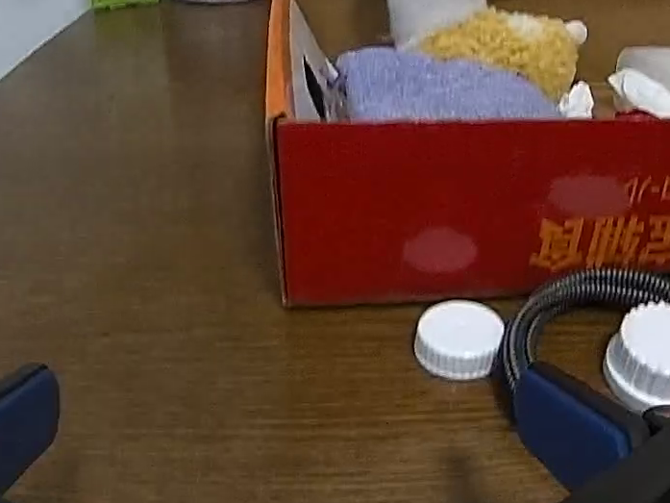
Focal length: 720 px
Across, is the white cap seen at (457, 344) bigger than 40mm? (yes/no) no
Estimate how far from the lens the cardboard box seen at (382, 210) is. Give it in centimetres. 23.2cm
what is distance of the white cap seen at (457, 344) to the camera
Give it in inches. 8.7in
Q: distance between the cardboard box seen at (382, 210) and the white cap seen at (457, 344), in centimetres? 5.0cm
